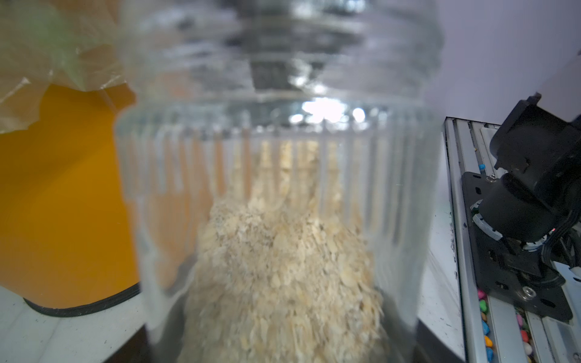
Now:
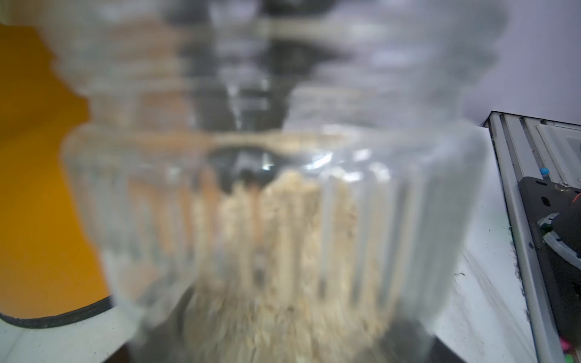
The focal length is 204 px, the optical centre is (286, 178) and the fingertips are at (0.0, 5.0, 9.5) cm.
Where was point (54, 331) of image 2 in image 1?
[87, 317]
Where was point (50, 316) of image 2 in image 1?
[84, 305]
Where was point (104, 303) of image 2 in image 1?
[129, 291]
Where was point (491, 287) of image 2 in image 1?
[433, 257]
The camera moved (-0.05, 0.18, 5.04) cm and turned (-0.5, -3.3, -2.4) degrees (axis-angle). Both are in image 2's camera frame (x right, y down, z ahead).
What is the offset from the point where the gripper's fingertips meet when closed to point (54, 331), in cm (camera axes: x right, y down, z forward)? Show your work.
In image 1: (87, 317)
Lens distortion: small
With the camera's turn undone = (87, 317) rotated by (0.5, 3.3, 2.4) degrees = (105, 300)
Disparity in x = 105 - 54 = 51 px
Pixels from centre = 105 - 286 = -181 px
Depth = (focal length · move right - pixels from centre · move ahead) / disparity = (204 · (-0.05) - (-181) · 5.04) / 51 = (-10.2 - (-912.24)) / 51 = 902.04 / 51 = 17.7 cm
Right of the camera ≈ -20.2 cm
Down from the camera ≈ 12.5 cm
From the fingertips = (right, down, depth) - fingertips = (-20.2, 12.5, 17.7) - (0.0, 5.0, 9.5) = (-20.2, 7.5, 8.2) cm
Would closing now pinch that exact spot? no
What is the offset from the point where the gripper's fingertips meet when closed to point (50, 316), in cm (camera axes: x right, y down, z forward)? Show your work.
In image 1: (84, 305)
Lens distortion: small
With the camera's turn undone = (84, 305) rotated by (0.5, 3.3, 2.4) degrees = (102, 288)
Disparity in x = 102 - 50 = 52 px
Pixels from centre = 102 - 286 = -184 px
Depth = (focal length · move right - pixels from centre · move ahead) / disparity = (204 · (-0.05) - (-184) · 5.04) / 52 = (-10.2 - (-927.36)) / 52 = 917.16 / 52 = 17.6 cm
Right of the camera ≈ -20.4 cm
Down from the camera ≈ 11.2 cm
From the fingertips = (right, down, depth) - fingertips = (-20.4, 11.2, 17.6) - (0.0, 5.0, 9.5) = (-20.4, 6.2, 8.1) cm
Would closing now pinch that exact spot? no
